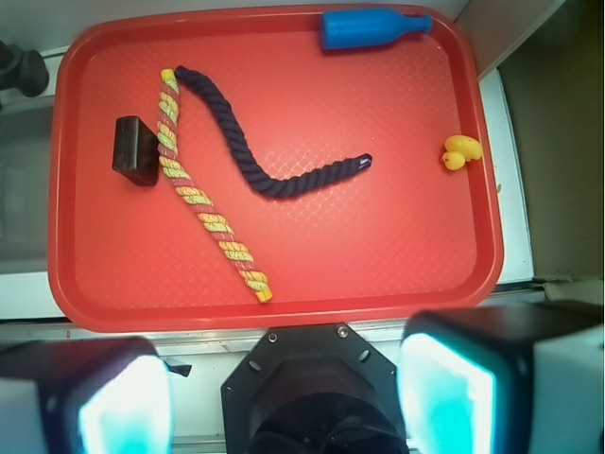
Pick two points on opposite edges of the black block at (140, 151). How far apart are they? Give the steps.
True span ≈ 3.8 cm
Edges: (113, 151), (157, 151)
Span in pixels = 157 − 113 = 44 px
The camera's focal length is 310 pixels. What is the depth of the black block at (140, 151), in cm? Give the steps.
Depth = focal length × true span / span in pixels = 310 × 3.8 / 44 = 26.8 cm
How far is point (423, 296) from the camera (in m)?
0.282
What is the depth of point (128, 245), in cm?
28.5
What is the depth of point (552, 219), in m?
0.268
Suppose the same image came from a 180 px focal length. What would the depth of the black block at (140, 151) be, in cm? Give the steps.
Depth = focal length × true span / span in pixels = 180 × 3.8 / 44 = 15.5 cm
